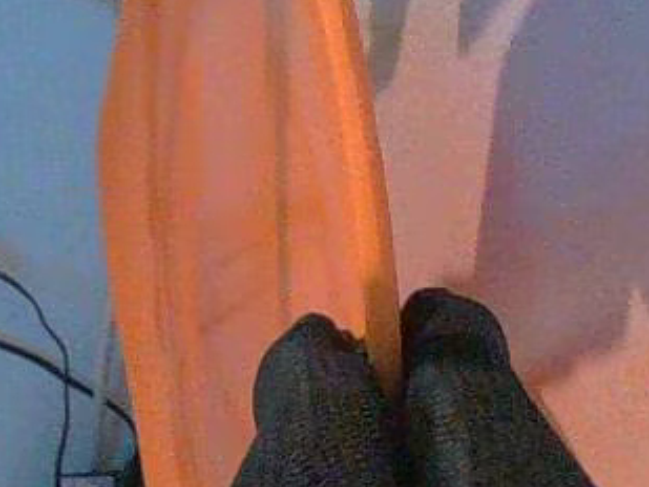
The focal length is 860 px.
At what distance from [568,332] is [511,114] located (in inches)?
2.28

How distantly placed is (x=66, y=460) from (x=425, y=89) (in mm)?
412

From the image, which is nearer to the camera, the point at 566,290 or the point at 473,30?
the point at 566,290

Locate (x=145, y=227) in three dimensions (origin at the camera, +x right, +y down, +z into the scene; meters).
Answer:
(-0.057, -0.004, 0.273)

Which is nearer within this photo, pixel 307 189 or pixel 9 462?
pixel 307 189

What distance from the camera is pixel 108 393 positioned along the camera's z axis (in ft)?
1.793

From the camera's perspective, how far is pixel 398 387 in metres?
0.090

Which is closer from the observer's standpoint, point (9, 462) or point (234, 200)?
point (234, 200)

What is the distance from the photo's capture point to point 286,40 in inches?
6.48

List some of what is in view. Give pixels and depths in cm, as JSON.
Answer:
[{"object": "plate", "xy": [238, 162], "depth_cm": 20.0}]

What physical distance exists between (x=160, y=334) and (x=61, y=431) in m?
0.322

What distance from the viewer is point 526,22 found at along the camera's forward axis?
0.199 metres

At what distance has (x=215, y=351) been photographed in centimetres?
22.5

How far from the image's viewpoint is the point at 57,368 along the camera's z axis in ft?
1.748

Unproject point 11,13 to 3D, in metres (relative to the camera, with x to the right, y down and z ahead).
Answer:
(-0.162, -0.118, 0.443)

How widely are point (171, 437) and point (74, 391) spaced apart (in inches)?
11.85

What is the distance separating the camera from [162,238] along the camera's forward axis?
25.9cm

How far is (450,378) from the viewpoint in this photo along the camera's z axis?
7.8cm
